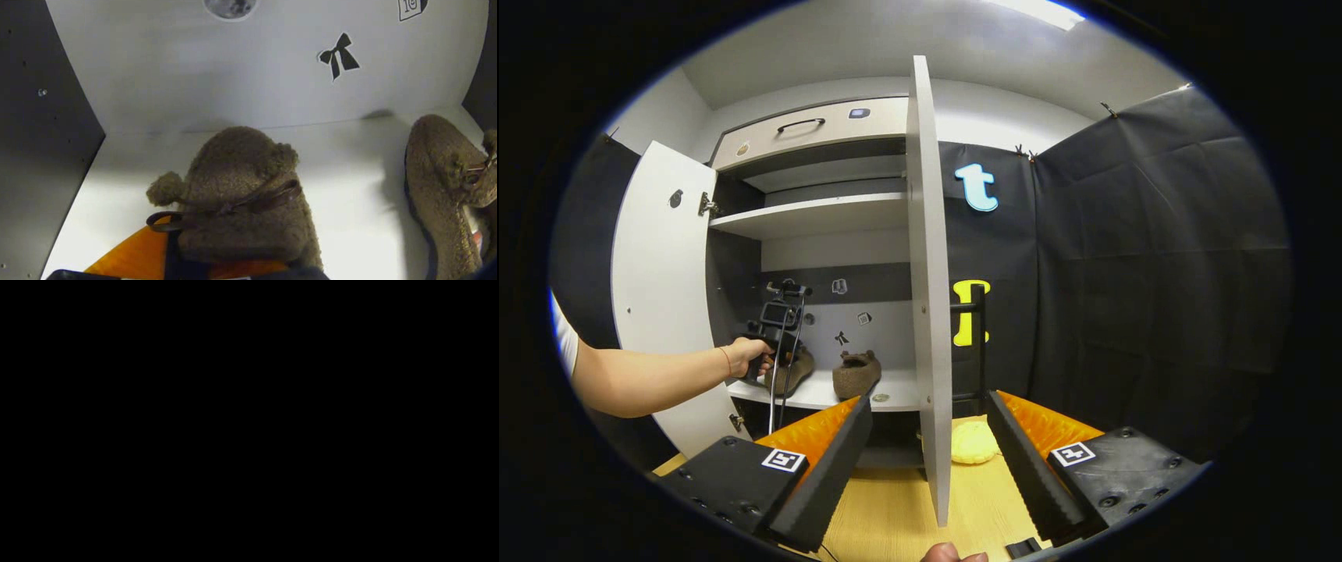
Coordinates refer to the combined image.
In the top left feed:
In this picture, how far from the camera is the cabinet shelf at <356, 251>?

It's 17 cm away.

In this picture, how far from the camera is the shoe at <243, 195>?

It's 13 cm away.

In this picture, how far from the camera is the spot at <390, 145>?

It's 25 cm away.

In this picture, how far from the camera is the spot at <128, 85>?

It's 20 cm away.

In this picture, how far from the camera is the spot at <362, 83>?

It's 22 cm away.

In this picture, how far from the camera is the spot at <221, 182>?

It's 14 cm away.

